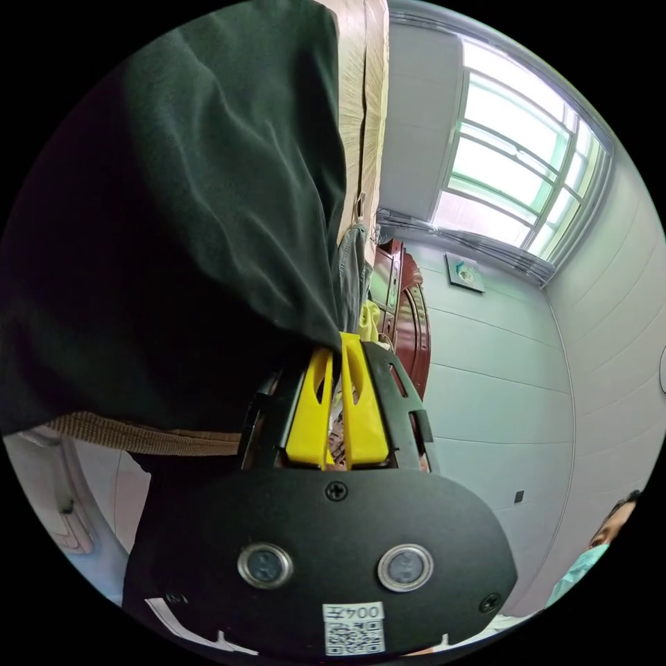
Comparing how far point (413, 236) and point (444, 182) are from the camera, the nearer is point (444, 182).
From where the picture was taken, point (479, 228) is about 2.5 metres away.
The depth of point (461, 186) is 2.1 metres.
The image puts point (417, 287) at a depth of 2.4 metres.
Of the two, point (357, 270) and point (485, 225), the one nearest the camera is point (357, 270).
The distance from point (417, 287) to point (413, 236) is 1.2 metres.
